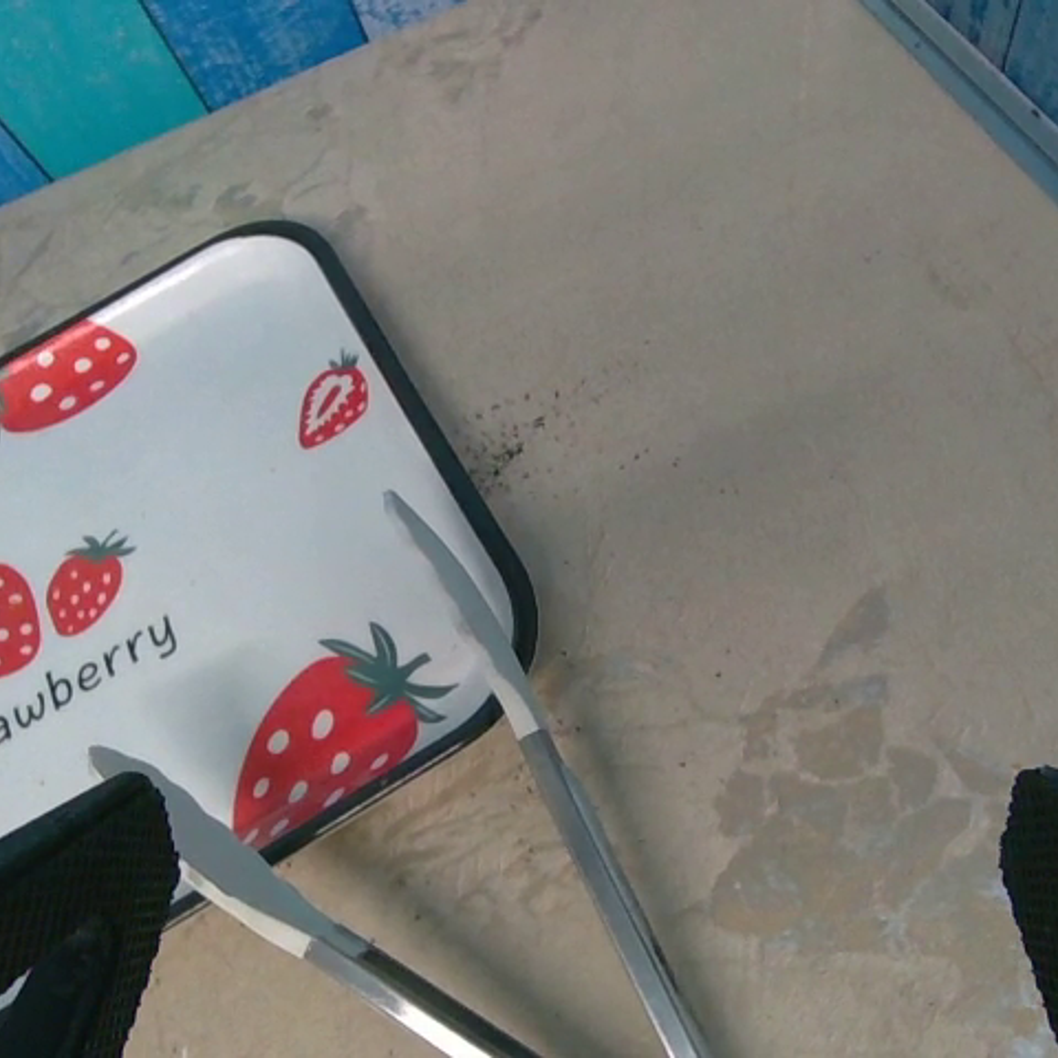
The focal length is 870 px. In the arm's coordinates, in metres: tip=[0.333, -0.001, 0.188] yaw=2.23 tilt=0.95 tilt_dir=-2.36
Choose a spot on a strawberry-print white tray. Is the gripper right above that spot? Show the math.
Strawberry-print white tray: at (139, 549)
Spot straight below the gripper: (695, 898)
Gap right in the image ≈ -0.212 m
Gap up in the image ≈ 0.129 m
Image right, in the arm's axes = (cos(yaw), sin(yaw)) = (cos(2.23), sin(2.23)) = (-0.612, 0.790)
Image up, in the arm's axes = (-sin(yaw), cos(yaw)) = (-0.790, -0.612)
Move = gap right × image right + gap up × image up = -0.212 × (-0.612, 0.790) + 0.129 × (-0.790, -0.612) = (0.028, -0.246) m
New position = tip + move = (0.333, -0.001) + (0.028, -0.246) = (0.361, -0.247) m
Length of the move = √(0.028² + (-0.246)²) = 0.248 m
Lined up (within 0.02 m)? 0.248 ≥ 0.02, so no
